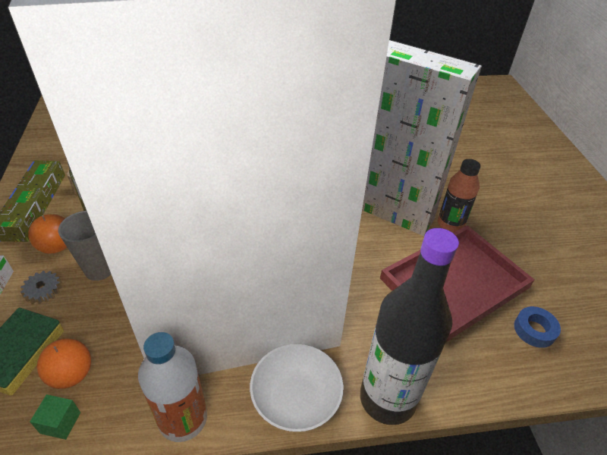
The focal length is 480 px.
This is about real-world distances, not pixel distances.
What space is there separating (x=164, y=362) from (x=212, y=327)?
0.101 metres

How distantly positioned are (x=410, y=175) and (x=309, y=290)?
313 millimetres

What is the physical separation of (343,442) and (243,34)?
48.8 centimetres

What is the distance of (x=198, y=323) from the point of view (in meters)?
0.575

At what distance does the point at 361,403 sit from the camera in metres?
0.634

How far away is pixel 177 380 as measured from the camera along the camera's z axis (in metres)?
0.509

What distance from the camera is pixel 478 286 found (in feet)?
2.548

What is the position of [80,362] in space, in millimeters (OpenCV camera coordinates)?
(-283, 172, 615)

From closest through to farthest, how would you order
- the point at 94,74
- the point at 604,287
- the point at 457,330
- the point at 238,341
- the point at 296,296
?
the point at 94,74
the point at 296,296
the point at 238,341
the point at 457,330
the point at 604,287

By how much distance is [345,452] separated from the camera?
1269mm

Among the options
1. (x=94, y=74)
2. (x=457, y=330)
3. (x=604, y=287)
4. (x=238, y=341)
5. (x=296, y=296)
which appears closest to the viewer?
(x=94, y=74)

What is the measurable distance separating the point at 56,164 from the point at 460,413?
810 millimetres

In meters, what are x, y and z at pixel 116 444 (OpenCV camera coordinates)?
(-0.227, 0.263, 0.588)

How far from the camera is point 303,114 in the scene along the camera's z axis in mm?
408

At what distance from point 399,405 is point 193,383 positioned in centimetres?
24.3

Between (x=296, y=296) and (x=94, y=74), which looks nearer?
(x=94, y=74)

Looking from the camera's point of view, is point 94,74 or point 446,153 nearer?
point 94,74

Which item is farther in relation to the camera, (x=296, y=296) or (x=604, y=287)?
(x=604, y=287)

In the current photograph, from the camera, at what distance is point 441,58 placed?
687mm

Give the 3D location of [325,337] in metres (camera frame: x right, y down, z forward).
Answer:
(0.030, 0.152, 0.668)

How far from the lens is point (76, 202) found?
2.922 feet

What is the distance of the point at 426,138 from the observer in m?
0.734

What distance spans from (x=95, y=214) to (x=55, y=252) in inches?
16.89
